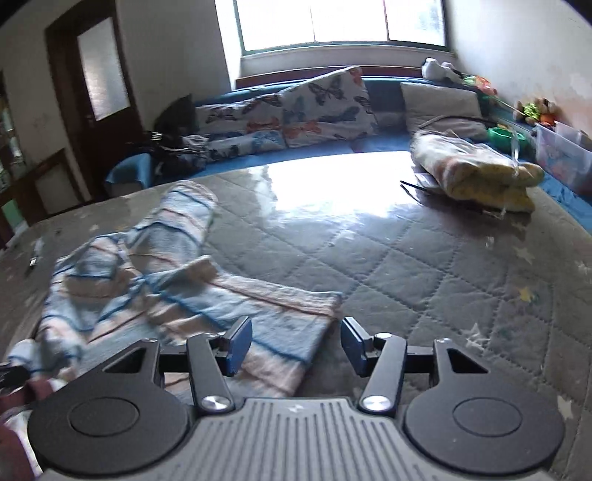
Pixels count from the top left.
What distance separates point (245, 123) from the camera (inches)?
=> 62.8
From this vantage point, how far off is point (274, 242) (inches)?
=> 10.6
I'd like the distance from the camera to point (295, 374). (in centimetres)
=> 15.1
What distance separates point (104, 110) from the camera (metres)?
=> 1.945
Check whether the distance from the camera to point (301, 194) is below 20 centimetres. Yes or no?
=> no
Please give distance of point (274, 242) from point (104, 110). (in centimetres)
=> 290.6
